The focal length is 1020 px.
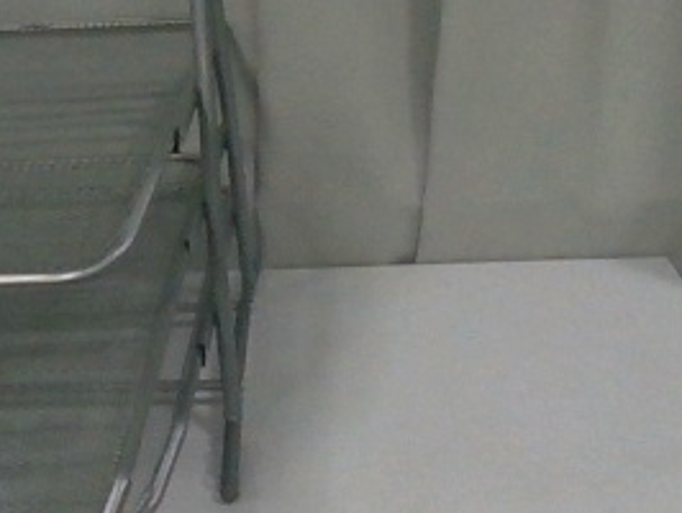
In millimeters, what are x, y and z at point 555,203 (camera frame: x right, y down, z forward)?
(155, -37, 749)

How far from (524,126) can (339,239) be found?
0.152 meters

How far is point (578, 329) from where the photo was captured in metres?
0.681

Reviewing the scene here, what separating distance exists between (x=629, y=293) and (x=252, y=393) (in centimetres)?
28.4

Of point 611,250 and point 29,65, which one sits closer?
point 29,65

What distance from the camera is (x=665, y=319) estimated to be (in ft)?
2.277

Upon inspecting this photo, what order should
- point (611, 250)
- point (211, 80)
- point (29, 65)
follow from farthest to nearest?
1. point (611, 250)
2. point (29, 65)
3. point (211, 80)

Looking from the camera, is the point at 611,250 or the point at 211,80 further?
the point at 611,250

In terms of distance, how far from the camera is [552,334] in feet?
2.214

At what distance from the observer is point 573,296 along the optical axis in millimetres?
722

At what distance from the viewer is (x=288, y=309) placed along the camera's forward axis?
0.712 m

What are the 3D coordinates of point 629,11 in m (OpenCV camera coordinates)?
(0.187, -0.158, 0.685)

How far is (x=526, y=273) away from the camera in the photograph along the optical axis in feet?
2.476

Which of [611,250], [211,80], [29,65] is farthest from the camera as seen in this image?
[611,250]

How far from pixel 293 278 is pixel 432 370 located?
0.157m

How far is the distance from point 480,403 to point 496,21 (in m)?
0.252

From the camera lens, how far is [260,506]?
521 mm

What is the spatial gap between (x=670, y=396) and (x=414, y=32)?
0.287 m

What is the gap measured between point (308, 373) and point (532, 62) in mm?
257

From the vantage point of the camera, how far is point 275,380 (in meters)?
0.629

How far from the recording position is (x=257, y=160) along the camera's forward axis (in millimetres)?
720

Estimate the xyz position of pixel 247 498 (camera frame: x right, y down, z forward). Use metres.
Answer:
(-0.049, 0.128, 0.527)
